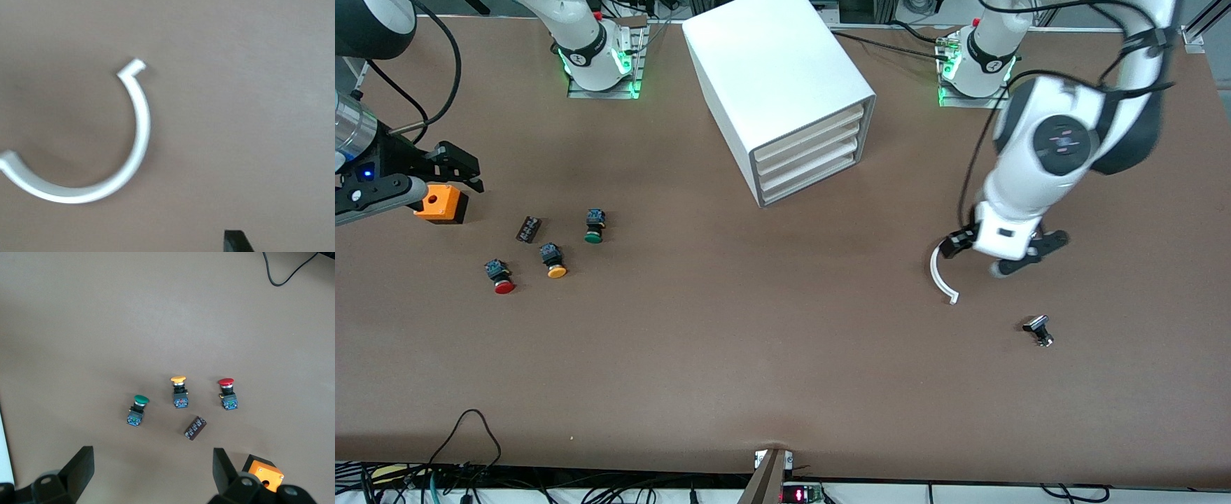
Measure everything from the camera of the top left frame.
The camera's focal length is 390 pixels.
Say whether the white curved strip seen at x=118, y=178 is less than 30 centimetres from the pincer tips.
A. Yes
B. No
A
